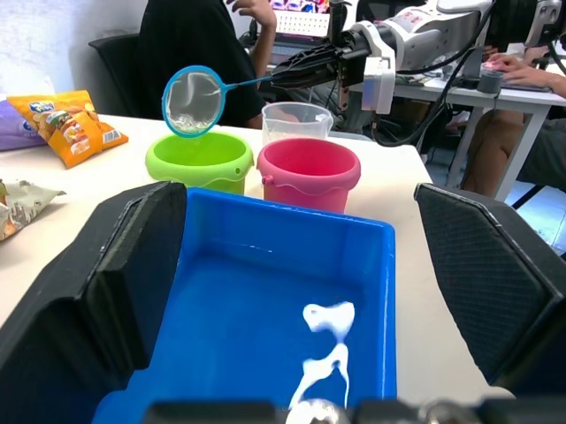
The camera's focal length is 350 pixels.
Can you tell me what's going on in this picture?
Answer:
A robot arm holds a small blue-rimmed net over a table with colourful buckets, a blue bin and snack bags, while people sit at desks in the background.
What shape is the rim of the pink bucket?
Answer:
Round
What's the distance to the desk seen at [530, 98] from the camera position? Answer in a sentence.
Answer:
Looking through the camera, the desk seen at [530, 98] is about 1015mm away.
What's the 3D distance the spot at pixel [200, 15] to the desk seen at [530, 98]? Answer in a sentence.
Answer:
The desk seen at [530, 98] lies at a distance from the spot at pixel [200, 15] of about 963mm.
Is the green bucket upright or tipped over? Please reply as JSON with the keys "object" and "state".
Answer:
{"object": "green bucket", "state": "upright"}
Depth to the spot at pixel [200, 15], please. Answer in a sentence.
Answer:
The camera is separated from the spot at pixel [200, 15] by 835mm.
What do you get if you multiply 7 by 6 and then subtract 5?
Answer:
37
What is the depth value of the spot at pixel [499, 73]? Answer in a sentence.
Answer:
The spot at pixel [499, 73] is at a depth of 1031mm.
